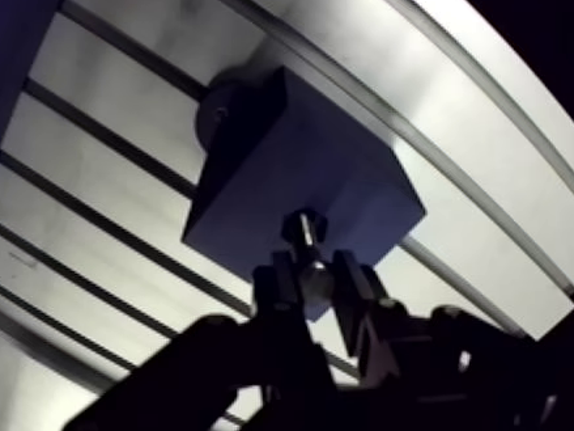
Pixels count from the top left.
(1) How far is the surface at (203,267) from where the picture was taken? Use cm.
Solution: Approx. 30.0 centimeters
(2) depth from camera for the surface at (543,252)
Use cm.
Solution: Approx. 30.2 centimeters
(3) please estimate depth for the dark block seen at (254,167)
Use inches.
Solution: Approx. 7.6 inches
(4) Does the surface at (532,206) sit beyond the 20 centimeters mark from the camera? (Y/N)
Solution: Y
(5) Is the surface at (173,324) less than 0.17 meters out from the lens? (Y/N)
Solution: N
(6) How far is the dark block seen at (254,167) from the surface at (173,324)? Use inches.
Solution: Approx. 6.7 inches
